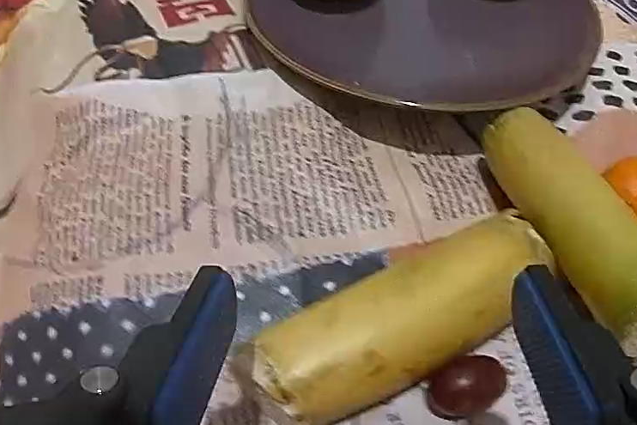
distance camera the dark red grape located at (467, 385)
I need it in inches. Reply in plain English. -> About 6.1 inches from the camera.
